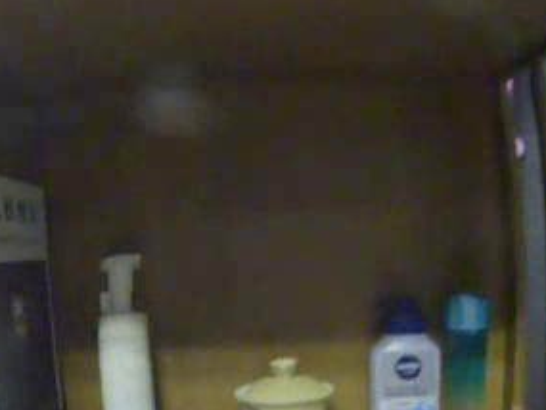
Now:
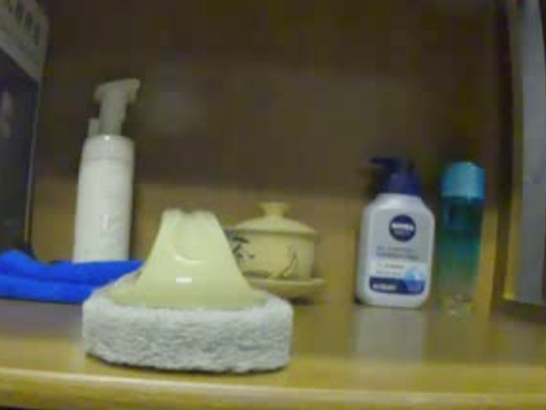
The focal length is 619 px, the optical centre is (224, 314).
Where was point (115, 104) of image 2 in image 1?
[122, 277]
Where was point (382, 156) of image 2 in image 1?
[384, 294]
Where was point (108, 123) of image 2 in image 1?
[118, 298]
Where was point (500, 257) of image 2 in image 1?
[508, 375]
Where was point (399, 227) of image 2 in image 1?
[405, 367]
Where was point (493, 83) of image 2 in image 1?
[492, 191]
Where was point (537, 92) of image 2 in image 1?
[536, 206]
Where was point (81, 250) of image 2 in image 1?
out of view
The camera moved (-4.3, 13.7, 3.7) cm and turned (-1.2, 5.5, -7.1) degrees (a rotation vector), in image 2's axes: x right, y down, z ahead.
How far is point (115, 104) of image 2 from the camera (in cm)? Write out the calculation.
Match in image 1: (122, 277)
Lens distortion: too large to triangulate
Estimated depth ~ 48.6 cm
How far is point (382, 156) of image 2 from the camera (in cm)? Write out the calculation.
Match in image 1: (384, 294)
Lens distortion: too large to triangulate
Estimated depth ~ 51.4 cm
